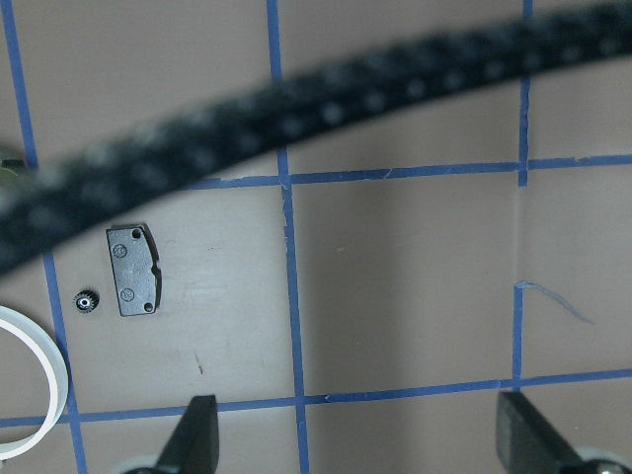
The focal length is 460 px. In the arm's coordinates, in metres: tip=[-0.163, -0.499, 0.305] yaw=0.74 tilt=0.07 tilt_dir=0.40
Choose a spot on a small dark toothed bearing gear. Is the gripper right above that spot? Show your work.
Small dark toothed bearing gear: at (86, 300)
Where the gripper would land: (313, 253)
Offset right in the picture ≈ -0.230 m
Offset up in the picture ≈ -0.039 m
Picture right, in the arm's axes = (cos(yaw), sin(yaw)) = (cos(0.74), sin(0.74)) = (0.738, 0.674)
Picture up, in the arm's axes = (-sin(yaw), cos(yaw)) = (-0.674, 0.738)
Move = offset right * picture right + offset up * picture up = -0.230 * (0.738, 0.674) + (-0.039) * (-0.674, 0.738) = (-0.143, -0.184) m
New position = tip + move = (-0.163, -0.499) + (-0.143, -0.184) = (-0.306, -0.683) m
Distance to move = sqrt((-0.143)^2 + (-0.184)^2) = 0.233 m
Lined up (within 0.02 m)? 0.233 >= 0.02, so no
